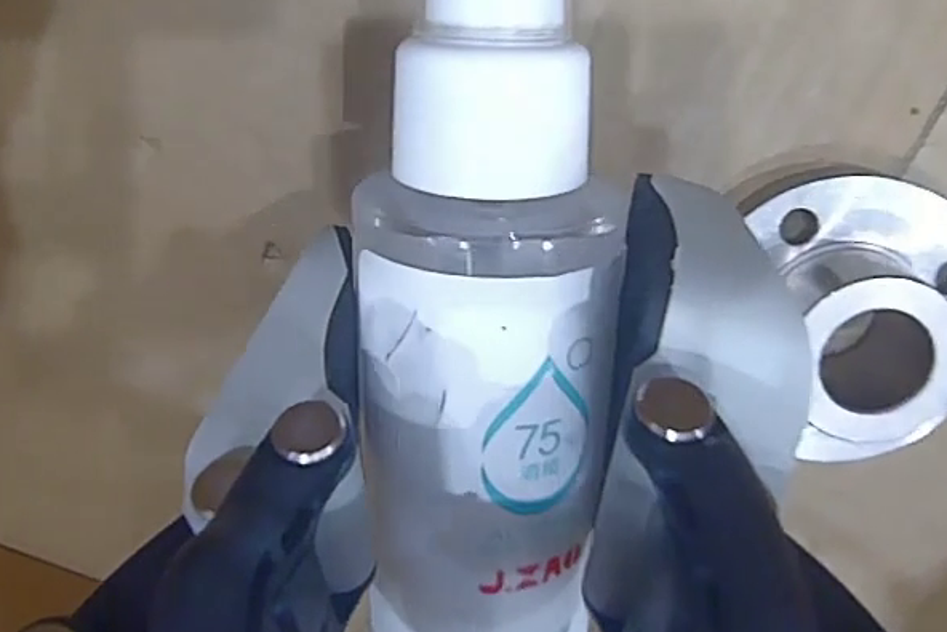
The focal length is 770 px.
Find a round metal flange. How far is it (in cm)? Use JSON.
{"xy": [887, 272], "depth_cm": 13.0}
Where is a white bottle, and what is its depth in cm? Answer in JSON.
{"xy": [488, 242], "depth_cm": 9.4}
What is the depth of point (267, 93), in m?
0.133
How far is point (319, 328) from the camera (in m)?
0.101
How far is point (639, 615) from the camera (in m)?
0.082
